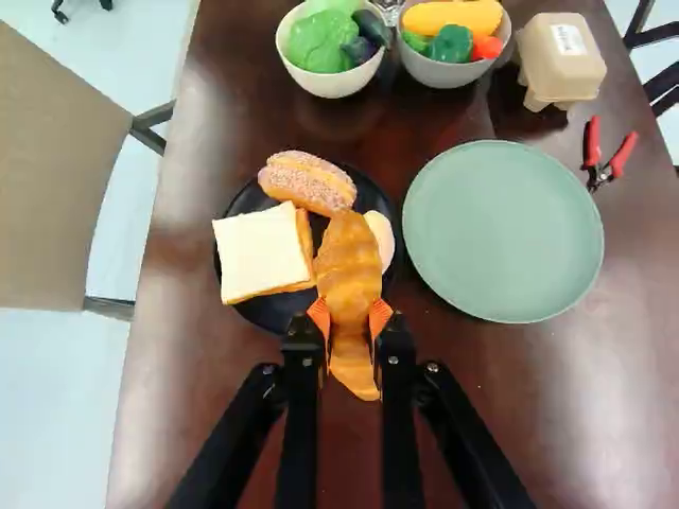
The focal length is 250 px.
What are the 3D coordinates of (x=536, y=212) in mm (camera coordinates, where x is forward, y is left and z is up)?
(349, -261, 72)

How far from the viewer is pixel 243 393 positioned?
0.112 meters

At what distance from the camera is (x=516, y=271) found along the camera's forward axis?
0.331 meters

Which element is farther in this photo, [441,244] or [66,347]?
[66,347]

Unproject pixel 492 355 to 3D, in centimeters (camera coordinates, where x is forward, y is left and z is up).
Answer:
(31.3, -17.9, -11.4)

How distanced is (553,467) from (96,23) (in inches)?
120.25

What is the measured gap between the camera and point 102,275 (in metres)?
1.186

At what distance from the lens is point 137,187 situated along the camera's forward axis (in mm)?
1285

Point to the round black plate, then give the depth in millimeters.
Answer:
(274,313), 331 millimeters

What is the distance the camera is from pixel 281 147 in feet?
1.326

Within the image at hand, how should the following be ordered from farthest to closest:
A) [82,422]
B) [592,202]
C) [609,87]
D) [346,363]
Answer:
[82,422], [609,87], [592,202], [346,363]

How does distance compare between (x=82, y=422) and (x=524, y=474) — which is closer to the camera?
(x=524, y=474)

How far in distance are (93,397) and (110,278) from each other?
524 millimetres

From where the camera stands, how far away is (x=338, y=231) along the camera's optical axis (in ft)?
0.584

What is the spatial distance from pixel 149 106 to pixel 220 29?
1.336 metres

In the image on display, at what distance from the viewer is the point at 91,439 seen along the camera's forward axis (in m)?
1.022

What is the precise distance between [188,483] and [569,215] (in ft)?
1.513

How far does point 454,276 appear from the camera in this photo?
332mm
